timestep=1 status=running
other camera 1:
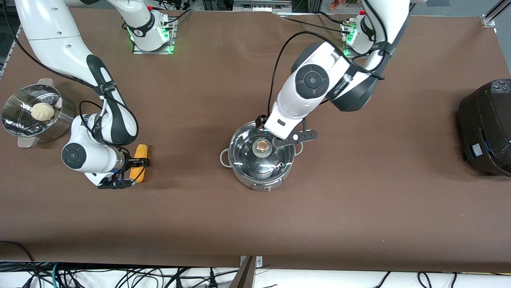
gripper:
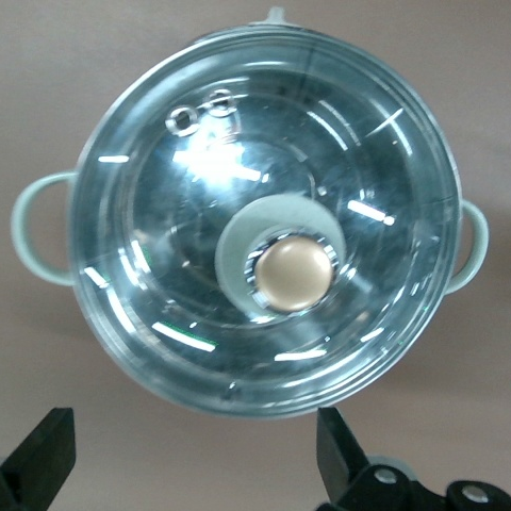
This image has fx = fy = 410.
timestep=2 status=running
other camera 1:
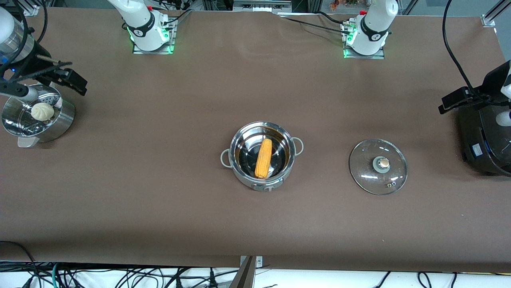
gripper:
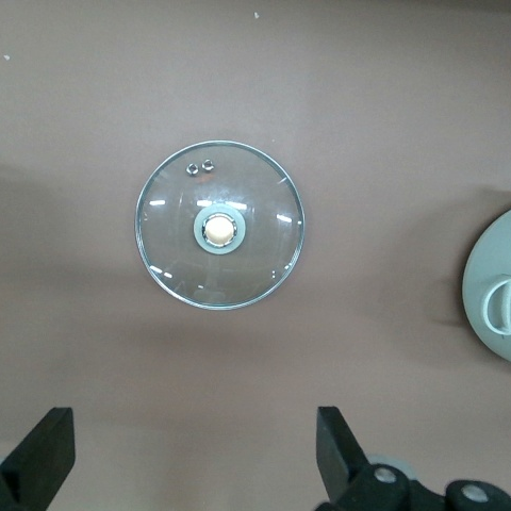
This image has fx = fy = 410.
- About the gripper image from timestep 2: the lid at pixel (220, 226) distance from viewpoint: 22.6 inches
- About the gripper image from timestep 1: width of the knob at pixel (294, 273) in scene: 1.5 inches
